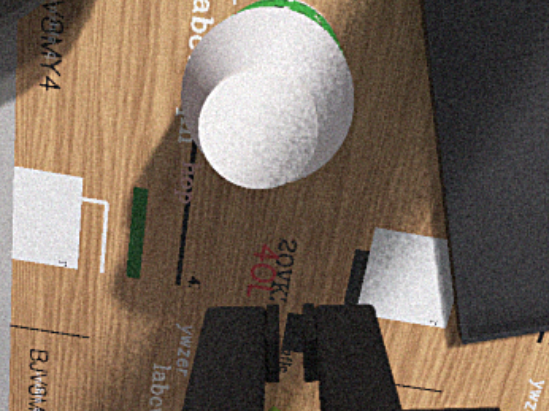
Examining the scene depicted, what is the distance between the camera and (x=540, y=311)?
13.66 inches

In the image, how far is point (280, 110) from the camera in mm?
178

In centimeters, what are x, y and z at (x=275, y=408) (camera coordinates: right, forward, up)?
(0.1, 37.3, -11.0)

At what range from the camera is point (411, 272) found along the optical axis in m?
0.347

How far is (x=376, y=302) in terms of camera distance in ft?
1.158

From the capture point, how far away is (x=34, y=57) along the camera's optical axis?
1.061 ft

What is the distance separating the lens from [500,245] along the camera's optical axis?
13.27 inches

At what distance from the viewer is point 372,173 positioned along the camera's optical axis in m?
0.332

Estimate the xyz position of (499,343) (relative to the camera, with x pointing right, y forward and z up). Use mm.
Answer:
(117, 357, -72)

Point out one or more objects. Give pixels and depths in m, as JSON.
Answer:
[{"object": "tray", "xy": [524, 105], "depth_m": 0.316}, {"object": "bottle", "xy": [268, 102], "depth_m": 0.177}]

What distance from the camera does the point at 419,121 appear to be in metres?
0.324
